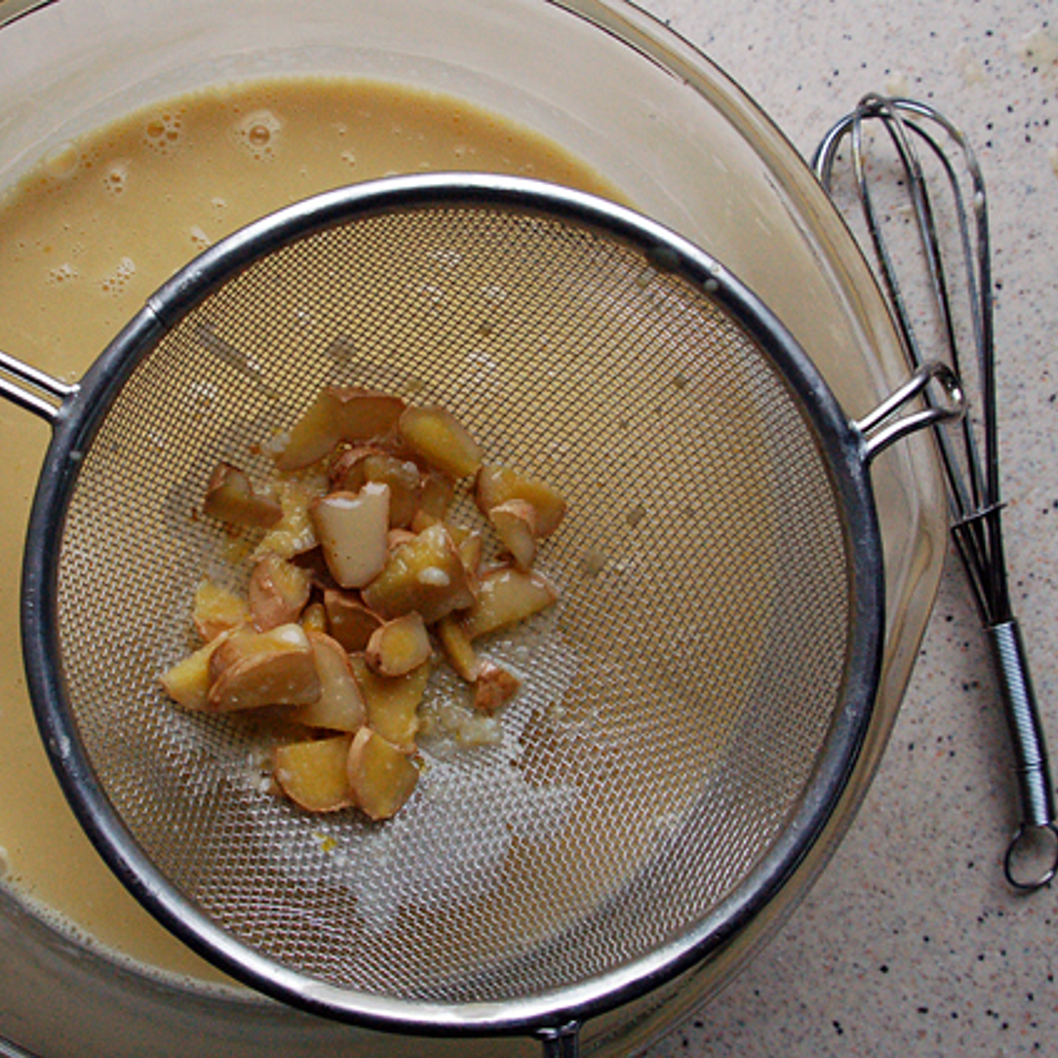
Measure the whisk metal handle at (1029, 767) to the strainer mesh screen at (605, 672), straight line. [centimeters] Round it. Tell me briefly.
About 10 centimetres apart.

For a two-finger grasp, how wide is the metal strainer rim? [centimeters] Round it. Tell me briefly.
Roughly 17 centimetres.

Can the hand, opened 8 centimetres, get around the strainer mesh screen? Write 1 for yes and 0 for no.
0

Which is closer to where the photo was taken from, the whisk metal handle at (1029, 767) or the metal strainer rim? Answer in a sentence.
I'd say the metal strainer rim.

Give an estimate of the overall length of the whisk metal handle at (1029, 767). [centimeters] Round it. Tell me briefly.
Around 6 centimetres, longest side.

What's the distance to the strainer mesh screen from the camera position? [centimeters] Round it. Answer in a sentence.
Its depth is about 35 centimetres.

